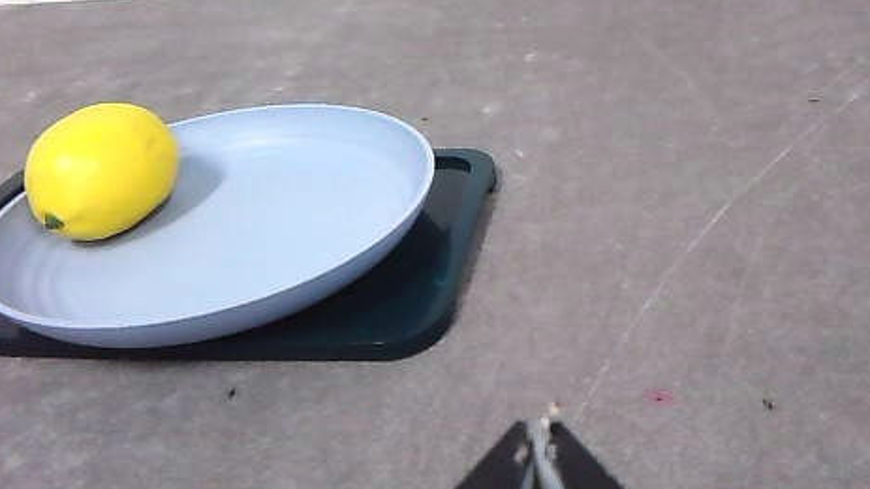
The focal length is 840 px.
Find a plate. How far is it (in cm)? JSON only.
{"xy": [294, 196], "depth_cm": 42.0}
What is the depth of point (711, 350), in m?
0.317
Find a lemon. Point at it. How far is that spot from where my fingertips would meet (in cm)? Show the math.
Where the fingertips would meet: pixel (536, 443), depth ≈ 13.4 cm
Lemon: pixel (102, 168), depth ≈ 37.6 cm
Forward = object depth - fingertip depth = 37.6 - 13.4 = 24.2 cm
Right of the fingertips ≈ -19.2 cm
Down from the fingertips ≈ -7.5 cm
Straight-line distance = √(forward² + right² + down²) = √(24.2² + (-19.2)² + (-7.5)²) = 31.8 cm
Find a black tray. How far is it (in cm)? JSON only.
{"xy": [395, 311], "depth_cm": 34.4}
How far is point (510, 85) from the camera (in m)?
0.541
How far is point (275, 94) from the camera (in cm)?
55.9
